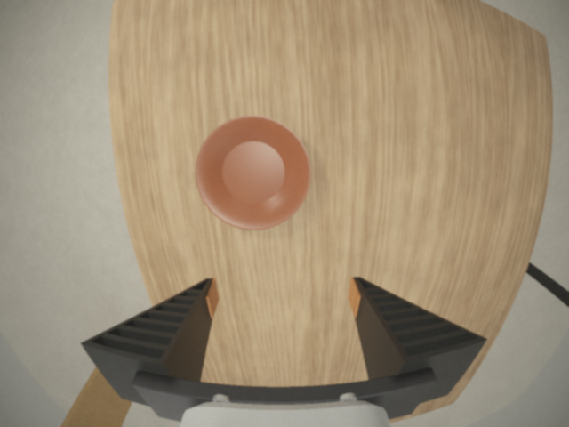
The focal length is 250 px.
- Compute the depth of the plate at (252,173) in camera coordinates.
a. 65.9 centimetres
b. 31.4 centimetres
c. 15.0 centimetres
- b. 31.4 centimetres
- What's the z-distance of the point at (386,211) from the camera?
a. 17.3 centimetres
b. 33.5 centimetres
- b. 33.5 centimetres
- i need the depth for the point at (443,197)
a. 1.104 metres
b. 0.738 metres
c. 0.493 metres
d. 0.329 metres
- d. 0.329 metres
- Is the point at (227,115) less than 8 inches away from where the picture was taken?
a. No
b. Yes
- a. No
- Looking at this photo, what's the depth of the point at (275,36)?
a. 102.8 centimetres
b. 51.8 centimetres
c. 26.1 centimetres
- c. 26.1 centimetres
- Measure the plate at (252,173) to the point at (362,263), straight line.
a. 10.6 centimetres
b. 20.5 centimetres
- b. 20.5 centimetres
